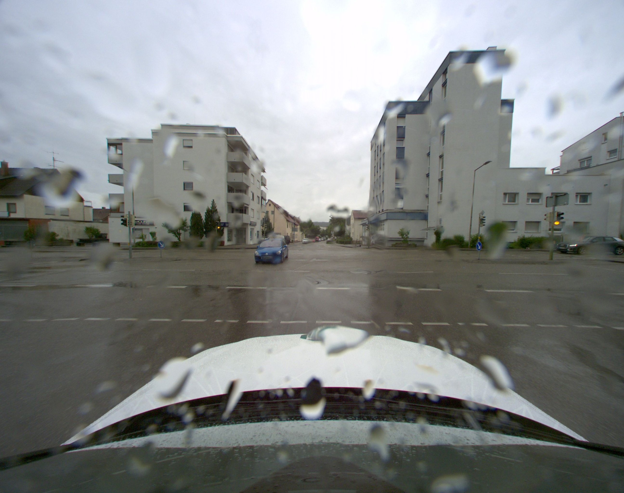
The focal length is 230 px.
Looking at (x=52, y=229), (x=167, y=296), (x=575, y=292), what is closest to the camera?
(x=167, y=296)

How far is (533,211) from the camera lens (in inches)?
1063

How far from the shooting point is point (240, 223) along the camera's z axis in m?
35.6

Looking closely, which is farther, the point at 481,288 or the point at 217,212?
the point at 217,212

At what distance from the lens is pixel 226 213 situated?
3181cm

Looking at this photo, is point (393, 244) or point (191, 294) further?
point (393, 244)

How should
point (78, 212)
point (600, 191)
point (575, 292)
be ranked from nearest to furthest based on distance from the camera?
point (575, 292) < point (600, 191) < point (78, 212)

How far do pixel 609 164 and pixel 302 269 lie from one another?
3842 centimetres

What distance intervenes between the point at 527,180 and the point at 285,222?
47.8m

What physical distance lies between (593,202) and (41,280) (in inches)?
1841

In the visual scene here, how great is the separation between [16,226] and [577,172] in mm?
70347

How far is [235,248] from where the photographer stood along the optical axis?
27497mm

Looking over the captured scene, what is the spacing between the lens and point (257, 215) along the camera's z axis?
136 ft

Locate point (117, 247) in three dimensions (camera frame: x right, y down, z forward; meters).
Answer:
(-22.32, 0.24, 26.21)

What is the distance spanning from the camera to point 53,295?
7335 millimetres

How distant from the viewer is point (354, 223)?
69743mm

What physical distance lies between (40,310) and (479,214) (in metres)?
33.6

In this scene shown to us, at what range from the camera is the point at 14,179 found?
31.9 meters

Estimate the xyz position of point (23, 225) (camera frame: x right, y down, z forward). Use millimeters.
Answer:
(-35900, -2358, 28635)

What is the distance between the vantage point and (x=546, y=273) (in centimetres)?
1105

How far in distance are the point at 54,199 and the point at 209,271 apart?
1583 inches

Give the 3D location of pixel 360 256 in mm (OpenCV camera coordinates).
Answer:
(3499, 846, 18424)

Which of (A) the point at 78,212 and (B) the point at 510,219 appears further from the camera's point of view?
(A) the point at 78,212
